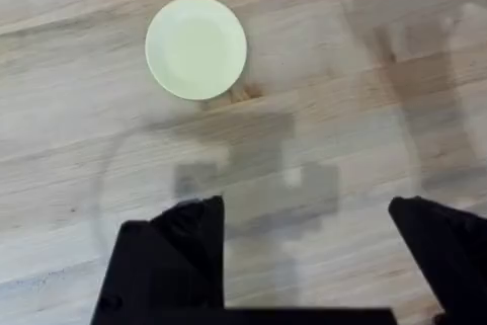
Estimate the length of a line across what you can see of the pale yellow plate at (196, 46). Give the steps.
Physical span ≈ 11.7 cm
Edges: (145, 49), (247, 49)
Apparent span = 247 − 145 = 102 px
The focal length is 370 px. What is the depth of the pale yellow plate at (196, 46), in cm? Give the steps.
Depth = focal length × physical span / apparent span = 370 × 11.7 / 102 = 42.4 cm
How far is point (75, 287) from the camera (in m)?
0.443
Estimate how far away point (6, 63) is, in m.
0.418
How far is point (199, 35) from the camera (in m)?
0.422
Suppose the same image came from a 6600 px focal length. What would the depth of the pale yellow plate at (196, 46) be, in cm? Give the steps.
Depth = focal length × physical span / apparent span = 6600 × 11.7 / 102 = 757.1 cm
